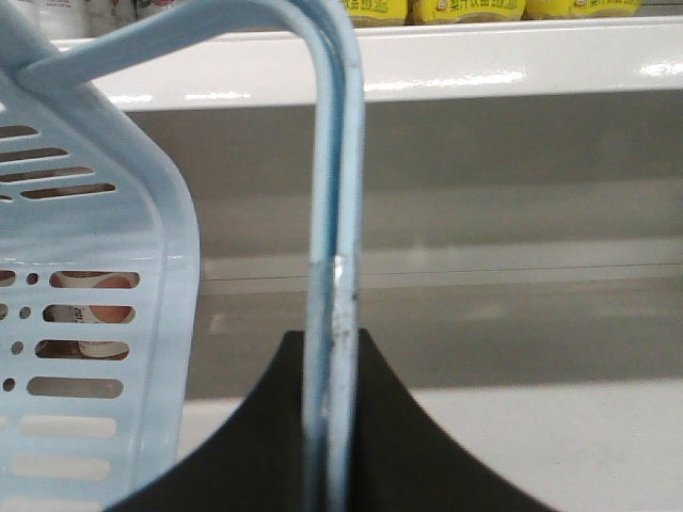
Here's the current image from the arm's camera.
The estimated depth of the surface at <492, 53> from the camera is 21.6 cm.
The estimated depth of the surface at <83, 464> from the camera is 22.8 cm.
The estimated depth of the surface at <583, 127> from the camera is 51.9 cm.
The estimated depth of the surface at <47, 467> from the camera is 23.2 cm.
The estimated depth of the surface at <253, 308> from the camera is 61.6 cm.
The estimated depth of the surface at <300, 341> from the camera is 10.0 cm.
